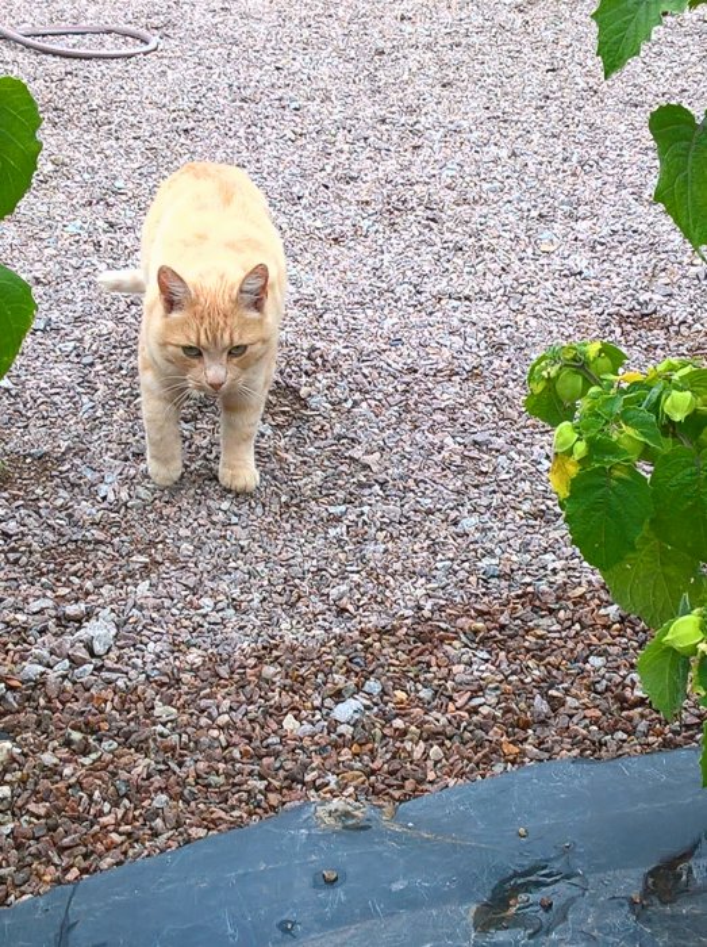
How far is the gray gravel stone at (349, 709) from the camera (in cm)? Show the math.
Opposite edges: (331, 712), (364, 712)
True size ≈ 7.2 cm
Apparent size = 364 − 331 = 33 px
Focal length ≈ 1180 px
Depth = focal length × true size / apparent size = 1180 × 7.2 / 33 = 257.5 cm
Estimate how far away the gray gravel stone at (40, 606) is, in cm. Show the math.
Opposite edges: (26, 611), (53, 602)
True size ≈ 7.1 cm
Apparent size = √((53 − 26)² + (611 − 602)²) = 28 px
Depth = focal length × true size / apparent size = 1180 × 7.1 / 28 = 299.2 cm
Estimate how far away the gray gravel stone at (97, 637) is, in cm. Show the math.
Opposite edges: (80, 640), (112, 615)
True size ≈ 9.5 cm
Apparent size = √((112 − 80)² + (640 − 615)²) = 41 px
Depth = focal length × true size / apparent size = 1180 × 9.5 / 41 = 273.4 cm
